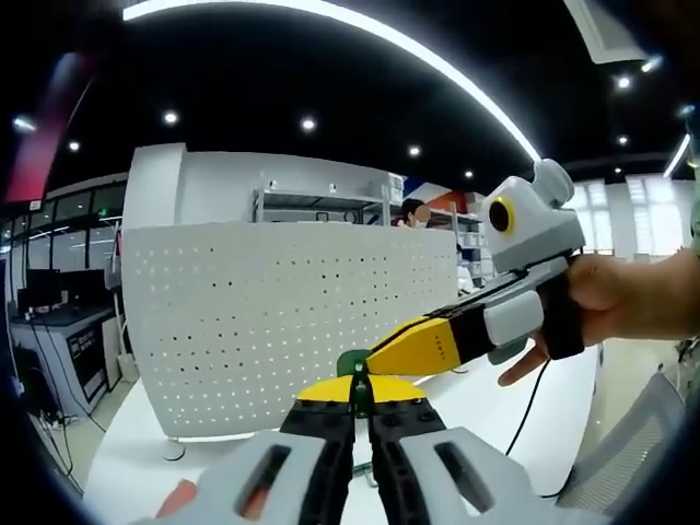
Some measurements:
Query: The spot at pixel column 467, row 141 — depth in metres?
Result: 3.06
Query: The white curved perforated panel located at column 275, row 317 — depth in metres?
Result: 0.34
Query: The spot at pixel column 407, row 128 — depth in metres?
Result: 2.81
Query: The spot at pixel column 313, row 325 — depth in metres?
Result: 0.37
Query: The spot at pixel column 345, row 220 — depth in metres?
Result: 3.22
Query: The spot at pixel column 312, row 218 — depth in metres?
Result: 2.97
